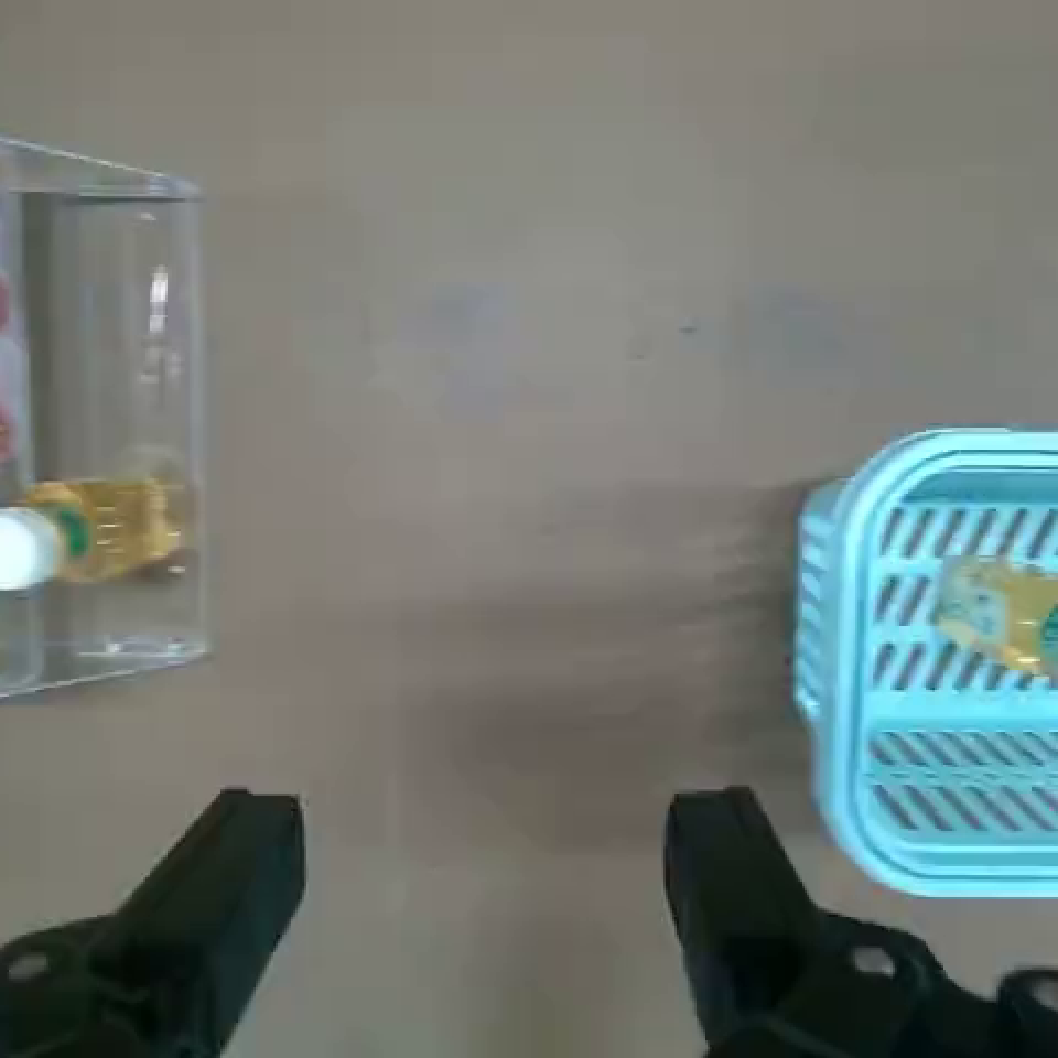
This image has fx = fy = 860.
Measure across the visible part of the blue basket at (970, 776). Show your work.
True span ~ 23.4 cm
Opposite edges: (1019, 430), (1019, 895)
Span in pixels = 895 - 430 = 465 px
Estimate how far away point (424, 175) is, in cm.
55.2
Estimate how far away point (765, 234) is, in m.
0.560
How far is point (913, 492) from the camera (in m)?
0.581
